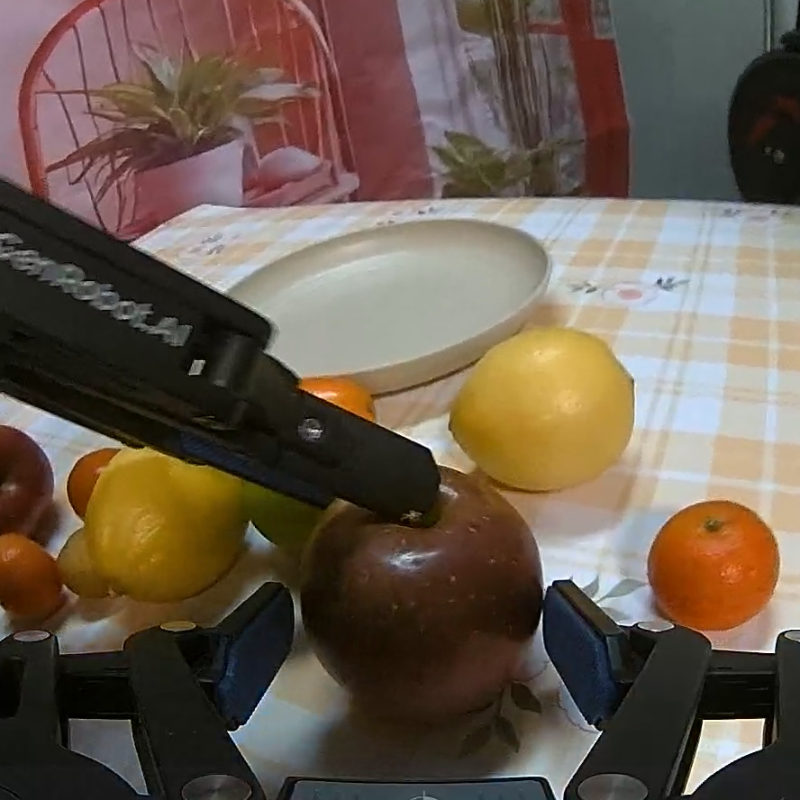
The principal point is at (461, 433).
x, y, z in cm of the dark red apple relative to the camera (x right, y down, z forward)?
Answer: 0.1, 3.1, 12.6
